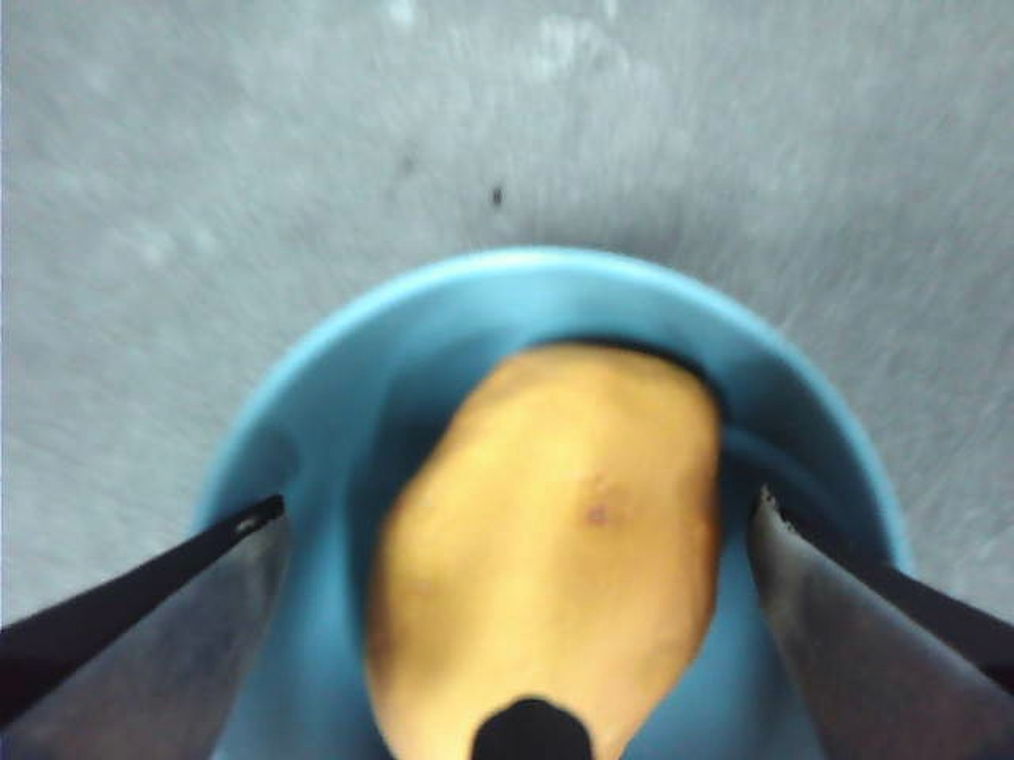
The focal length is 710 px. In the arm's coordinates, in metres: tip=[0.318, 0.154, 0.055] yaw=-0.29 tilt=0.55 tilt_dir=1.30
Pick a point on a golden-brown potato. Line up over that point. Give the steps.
Golden-brown potato: pixel (547, 540)
Spot straight below the gripper: (519, 515)
Gap right in the image ≈ 0.005 m
Gap up in the image ≈ -0.004 m
Image right, in the arm's axes = (cos(yaw), sin(yaw)) = (cos(-0.29), sin(-0.29)) = (0.958, -0.286)
Image up, in the arm's axes = (-sin(yaw), cos(yaw)) = (0.286, 0.958)
Move = gap right × image right + gap up × image up = 0.005 × (0.958, -0.286) + (-0.004) × (0.286, 0.958) = (0.004, -0.005) m
Target = tip + move = (0.318, 0.154) + (0.004, -0.005) = (0.322, 0.149) m
Distance to move = √(0.004² + (-0.005)²) = 0.006 m
Lined up before moving (within 0.02 m)? 0.006 < 0.02, so yes
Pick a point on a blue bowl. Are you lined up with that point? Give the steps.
Blue bowl: pixel (319, 459)
Spot straight below the gripper: (519, 515)
Gap right in the image ≈ -0.040 m
Gap up in the image ≈ 0.010 m
Image right, in the arm's axes = (cos(yaw), sin(yaw)) = (cos(-0.29), sin(-0.29)) = (0.958, -0.286)
Image up, in the arm's axes = (-sin(yaw), cos(yaw)) = (0.286, 0.958)
Move = gap right × image right + gap up × image up = -0.040 × (0.958, -0.286) + 0.010 × (0.286, 0.958) = (-0.035, 0.021) m
Target = tip + move = (0.318, 0.154) + (-0.035, 0.021) = (0.283, 0.175) m
Distance to move = √((-0.035)² + 0.021²) = 0.041 m
Lined up (within 0.02 m)? 0.041 ≥ 0.02, so no
